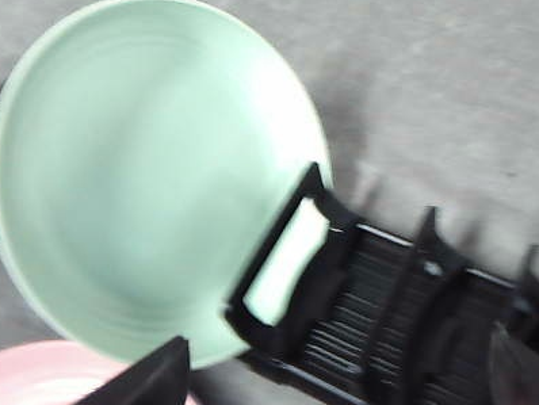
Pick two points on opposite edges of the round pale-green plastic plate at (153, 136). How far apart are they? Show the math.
True size ≈ 19.2 cm
Opposite edges: (66, 334), (225, 14)
Size in the image = √((225 − 66)² + (334 − 14)²) = 357 px
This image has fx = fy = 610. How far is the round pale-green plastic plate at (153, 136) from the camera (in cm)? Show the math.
Distance from the camera = focal length × true size / size in the image = 610 × 19.2 / 357 = 32.8 cm
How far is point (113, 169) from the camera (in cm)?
33.1
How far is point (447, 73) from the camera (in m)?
0.488
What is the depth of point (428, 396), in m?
0.348
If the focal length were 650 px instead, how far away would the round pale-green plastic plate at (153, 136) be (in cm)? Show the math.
Distance from the camera = focal length × true size / size in the image = 650 × 19.2 / 357 = 35.0 cm
